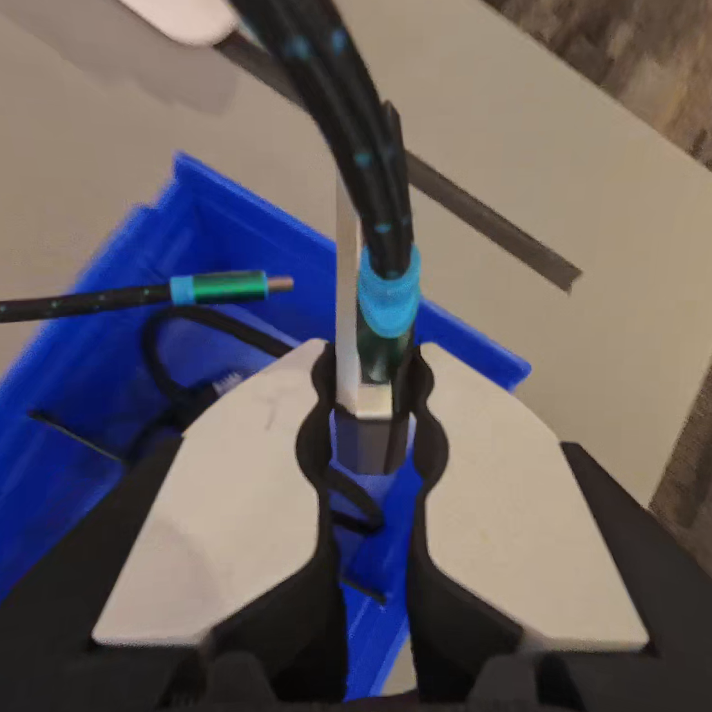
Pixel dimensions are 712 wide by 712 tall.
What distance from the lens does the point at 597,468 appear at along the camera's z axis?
3.37 inches

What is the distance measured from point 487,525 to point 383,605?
20.2 centimetres

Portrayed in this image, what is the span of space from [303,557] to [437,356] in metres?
0.060

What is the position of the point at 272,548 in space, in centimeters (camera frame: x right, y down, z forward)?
(-1.2, 2.8, 7.2)

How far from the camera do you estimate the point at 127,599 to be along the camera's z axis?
6.6 cm

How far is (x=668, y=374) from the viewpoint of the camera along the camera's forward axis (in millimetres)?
405

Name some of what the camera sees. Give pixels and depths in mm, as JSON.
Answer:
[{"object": "blue bin", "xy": [26, 474], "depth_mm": 273}, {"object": "thin grey switch", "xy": [363, 430], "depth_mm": 115}, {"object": "free plug", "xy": [226, 288], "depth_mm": 202}]

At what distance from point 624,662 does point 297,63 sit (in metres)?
0.077

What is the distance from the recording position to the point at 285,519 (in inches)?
3.02

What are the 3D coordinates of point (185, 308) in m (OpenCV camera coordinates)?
(-0.106, -0.028, 0.335)

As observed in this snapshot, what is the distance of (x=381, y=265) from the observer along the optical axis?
0.086 meters

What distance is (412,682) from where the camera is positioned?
0.323 metres

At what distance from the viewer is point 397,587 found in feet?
0.813

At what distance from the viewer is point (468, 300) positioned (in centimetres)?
38.9
